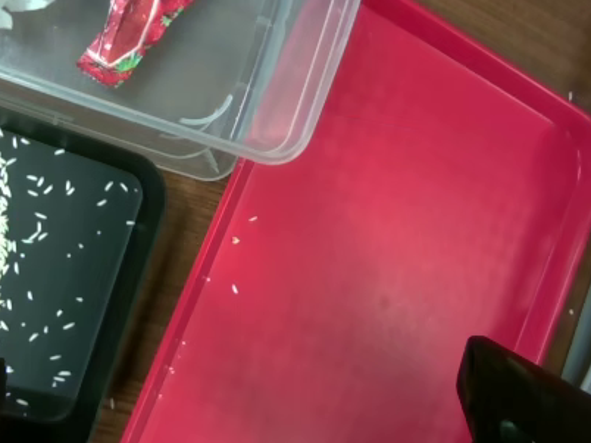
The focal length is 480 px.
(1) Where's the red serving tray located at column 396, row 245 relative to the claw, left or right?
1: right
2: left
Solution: 1
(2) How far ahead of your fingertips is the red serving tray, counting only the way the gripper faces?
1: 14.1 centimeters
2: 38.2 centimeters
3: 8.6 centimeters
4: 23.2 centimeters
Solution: 4
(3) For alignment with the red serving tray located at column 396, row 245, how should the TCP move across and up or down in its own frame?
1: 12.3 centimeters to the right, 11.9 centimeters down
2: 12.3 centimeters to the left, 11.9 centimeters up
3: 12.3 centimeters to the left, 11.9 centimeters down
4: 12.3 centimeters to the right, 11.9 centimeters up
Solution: 1
